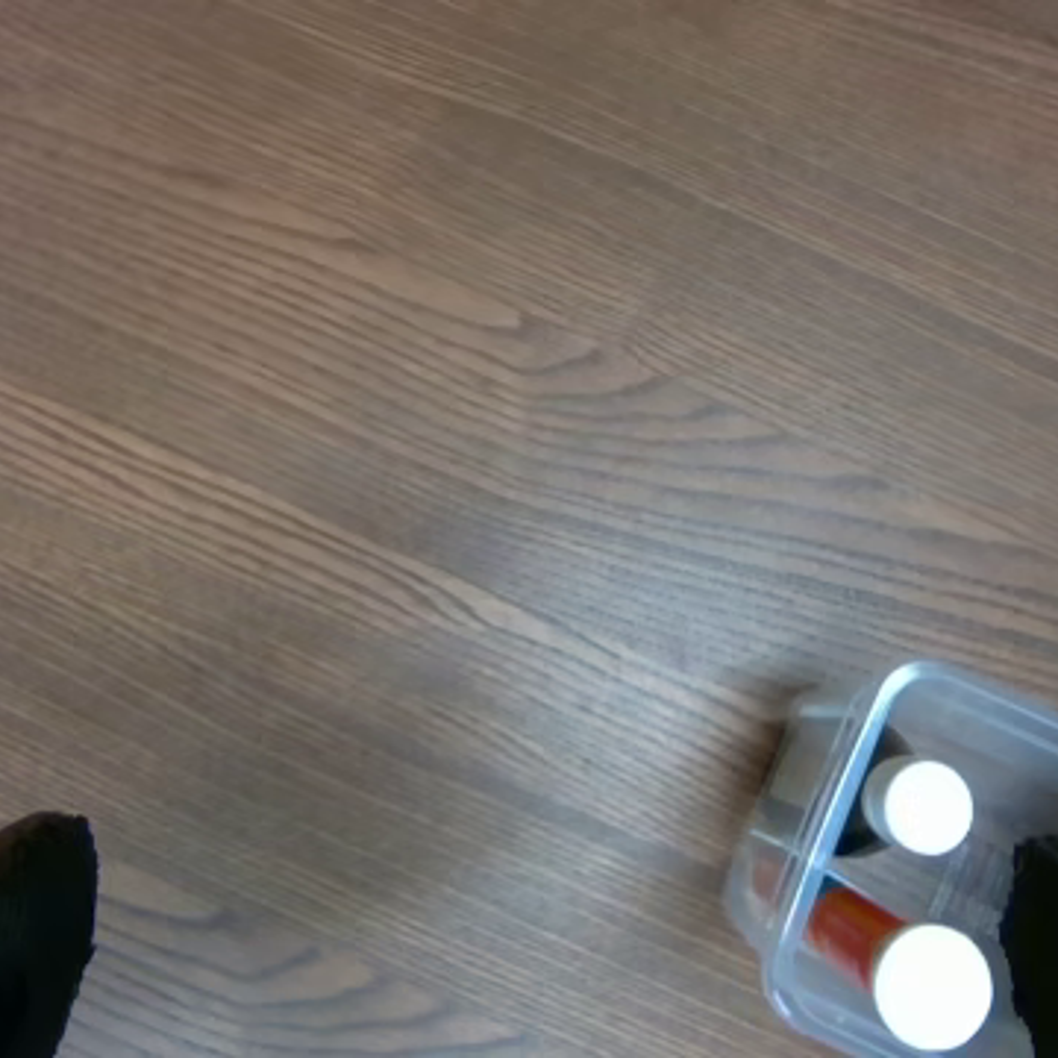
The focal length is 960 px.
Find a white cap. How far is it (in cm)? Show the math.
Pixel: (933, 983)
Opposite edges: (874, 988), (991, 988)
Size in pixels = 991 - 874 = 117 px
Actual size ≈ 3.4 cm
Depth = focal length × actual size / size in pixels = 960 × 3.4 / 117 = 27.9 cm
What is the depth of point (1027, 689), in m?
0.439
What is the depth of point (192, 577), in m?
0.404
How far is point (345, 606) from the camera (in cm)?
40.9
